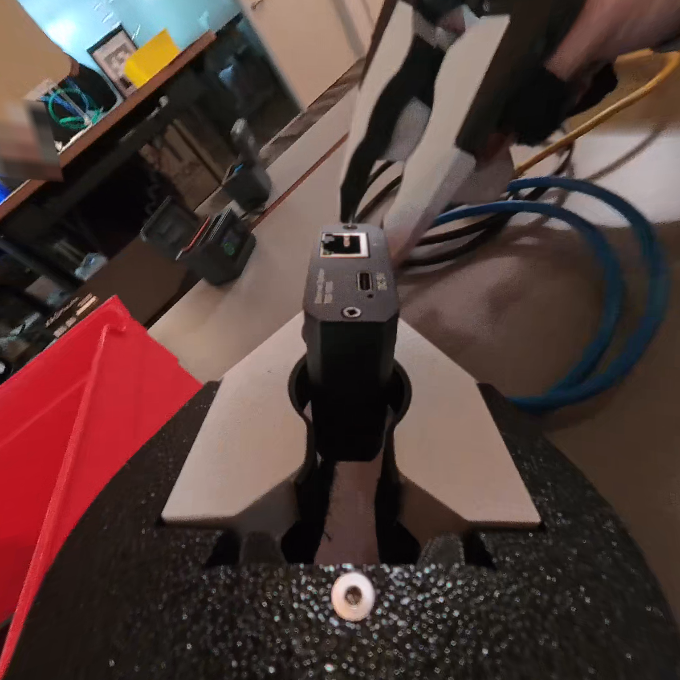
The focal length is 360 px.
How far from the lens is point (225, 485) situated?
0.068 m

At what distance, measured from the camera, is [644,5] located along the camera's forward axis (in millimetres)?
135

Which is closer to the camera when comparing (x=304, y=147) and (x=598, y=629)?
(x=598, y=629)

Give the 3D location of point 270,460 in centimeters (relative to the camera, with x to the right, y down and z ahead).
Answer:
(-1.4, 2.5, 7.3)

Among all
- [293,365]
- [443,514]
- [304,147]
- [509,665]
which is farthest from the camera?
[304,147]

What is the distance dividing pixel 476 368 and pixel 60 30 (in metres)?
4.064

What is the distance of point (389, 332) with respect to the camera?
7.7cm

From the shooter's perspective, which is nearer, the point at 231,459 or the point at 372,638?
the point at 372,638

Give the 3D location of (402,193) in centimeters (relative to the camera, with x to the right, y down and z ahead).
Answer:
(2.8, -6.5, 16.2)

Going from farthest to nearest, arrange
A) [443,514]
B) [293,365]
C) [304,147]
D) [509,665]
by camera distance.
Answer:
1. [304,147]
2. [293,365]
3. [443,514]
4. [509,665]

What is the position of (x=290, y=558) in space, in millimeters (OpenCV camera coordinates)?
(-22, 99, 161)

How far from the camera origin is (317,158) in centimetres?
51.9

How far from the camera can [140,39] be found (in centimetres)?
302.1

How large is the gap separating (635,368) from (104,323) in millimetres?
274

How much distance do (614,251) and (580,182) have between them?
0.042m

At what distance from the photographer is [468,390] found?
3.59 inches

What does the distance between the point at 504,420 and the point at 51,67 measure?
1.763 metres

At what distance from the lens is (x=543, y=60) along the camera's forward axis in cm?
12.4

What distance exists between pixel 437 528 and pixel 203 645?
0.136ft

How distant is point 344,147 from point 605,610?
0.533 metres

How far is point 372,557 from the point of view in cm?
14.9

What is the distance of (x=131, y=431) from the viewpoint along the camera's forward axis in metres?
0.148

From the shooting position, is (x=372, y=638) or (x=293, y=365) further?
(x=293, y=365)
